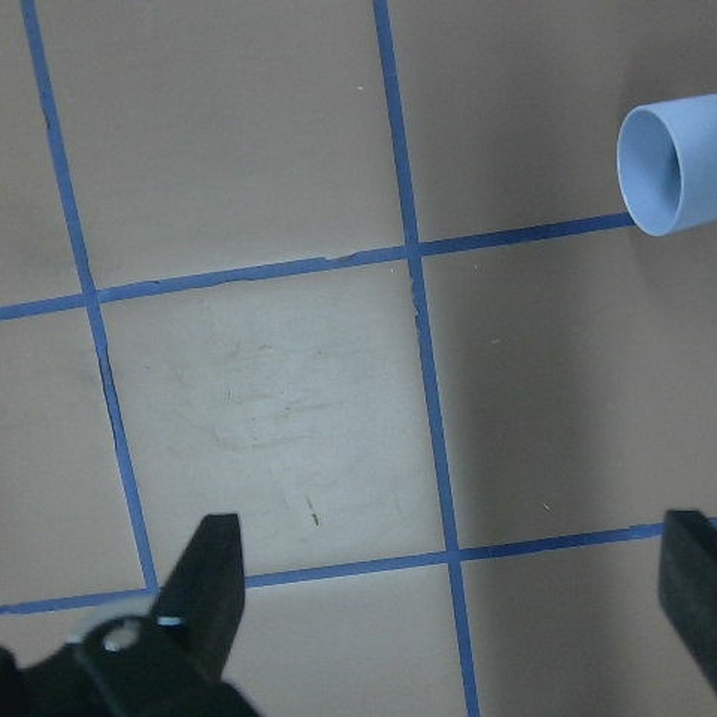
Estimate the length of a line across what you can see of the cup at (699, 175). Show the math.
Physical span ≈ 7.4 cm
Endpoints: (687, 97), (707, 221)
Span in the image = √((707 − 687)² + (221 − 97)²) = 126 px
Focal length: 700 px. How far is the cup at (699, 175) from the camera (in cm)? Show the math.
Distance from the camera = focal length × physical span ÷ span in the image = 700 × 7.4 ÷ 126 = 41.1 cm
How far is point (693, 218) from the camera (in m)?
0.418
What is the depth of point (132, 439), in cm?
52.7
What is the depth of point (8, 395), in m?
0.521
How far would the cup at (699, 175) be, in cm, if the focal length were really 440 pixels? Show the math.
Distance from the camera = focal length × physical span ÷ span in the image = 440 × 7.4 ÷ 126 = 25.8 cm
